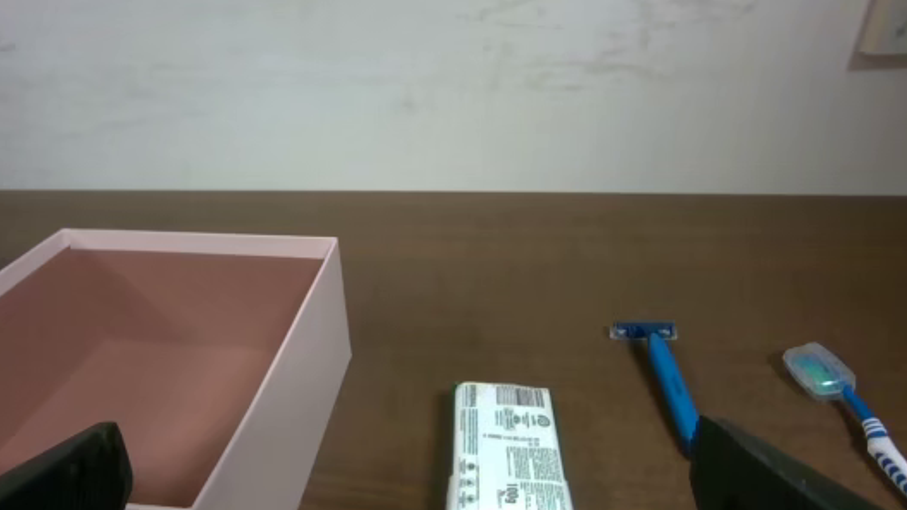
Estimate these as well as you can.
(1) Reading the image from left to right, which do you come to first, the toothbrush located at (821, 373) or the blue razor located at (627, 330)?
Solution: the blue razor
(2) Which side of the gripper, from the camera's view, would a correct description put the toothbrush located at (821, 373) on, left or right?
Solution: right
